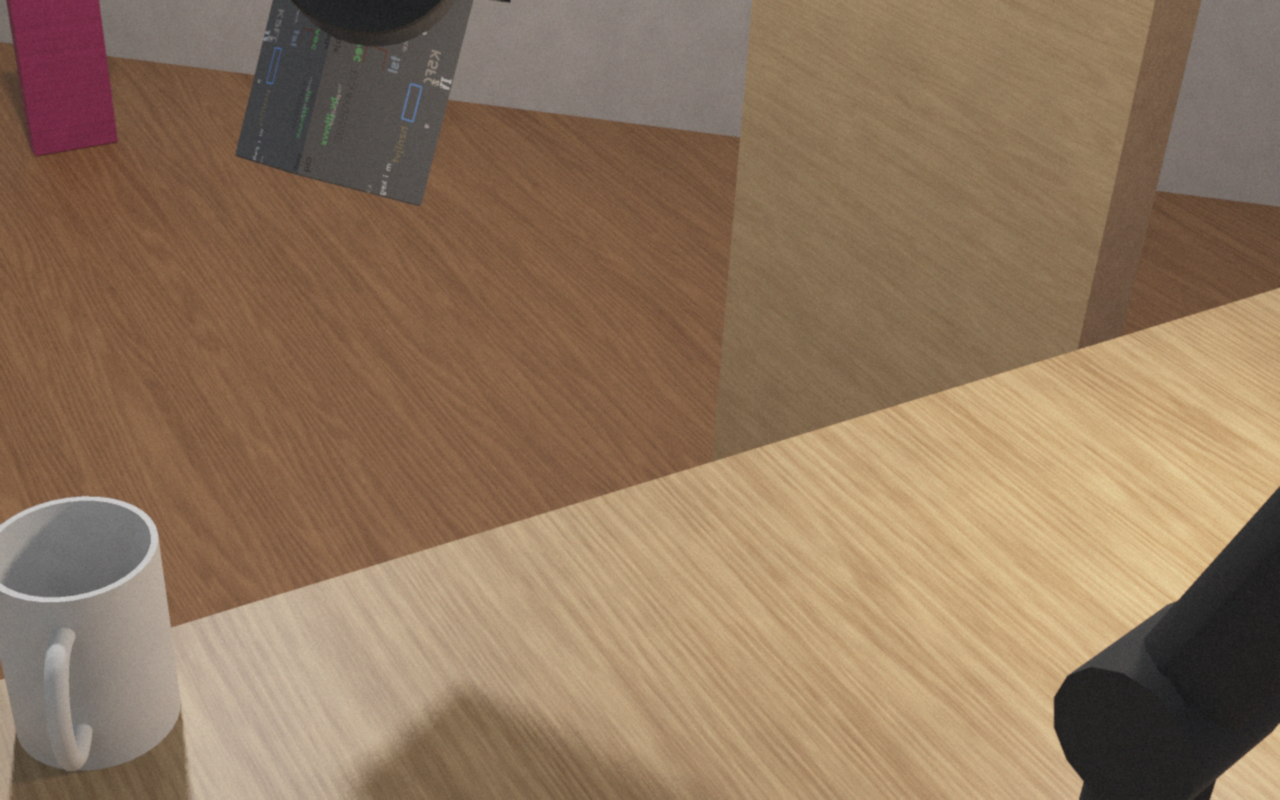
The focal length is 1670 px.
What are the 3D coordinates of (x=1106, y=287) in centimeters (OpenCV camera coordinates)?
(48.2, -11.6, 173.0)

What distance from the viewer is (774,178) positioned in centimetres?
217.9

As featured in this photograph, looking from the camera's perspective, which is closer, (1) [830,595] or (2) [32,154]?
(1) [830,595]

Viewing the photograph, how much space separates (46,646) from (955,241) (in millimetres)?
1343

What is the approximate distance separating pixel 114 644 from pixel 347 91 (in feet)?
0.894

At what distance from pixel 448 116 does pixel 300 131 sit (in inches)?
116.71

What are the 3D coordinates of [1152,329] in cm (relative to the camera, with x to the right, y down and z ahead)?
(35.5, -4.9, 116.1)

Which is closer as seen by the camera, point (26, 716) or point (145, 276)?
point (26, 716)

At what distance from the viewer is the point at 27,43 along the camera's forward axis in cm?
329.6

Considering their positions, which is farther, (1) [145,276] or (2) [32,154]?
(2) [32,154]

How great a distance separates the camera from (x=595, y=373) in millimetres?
2828

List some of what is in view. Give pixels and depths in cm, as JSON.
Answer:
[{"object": "mug", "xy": [86, 633], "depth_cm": 72.9}]

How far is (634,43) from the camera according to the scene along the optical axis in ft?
11.825

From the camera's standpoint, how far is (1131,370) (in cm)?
111.4

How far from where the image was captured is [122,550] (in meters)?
0.790

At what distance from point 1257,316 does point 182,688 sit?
78.1 cm

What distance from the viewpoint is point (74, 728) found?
75.3cm

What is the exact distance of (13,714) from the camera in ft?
2.543
